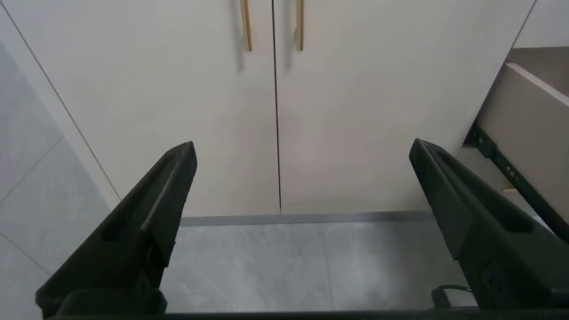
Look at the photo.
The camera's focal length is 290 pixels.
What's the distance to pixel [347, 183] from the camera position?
28.0 inches
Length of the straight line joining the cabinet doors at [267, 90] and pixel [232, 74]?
2.7 inches
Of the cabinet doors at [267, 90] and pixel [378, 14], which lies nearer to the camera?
Pixel [378, 14]
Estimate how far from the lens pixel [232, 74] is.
20.3 inches
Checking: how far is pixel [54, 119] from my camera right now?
22.7 inches
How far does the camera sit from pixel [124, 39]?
18.6 inches
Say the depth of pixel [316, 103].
22.0 inches
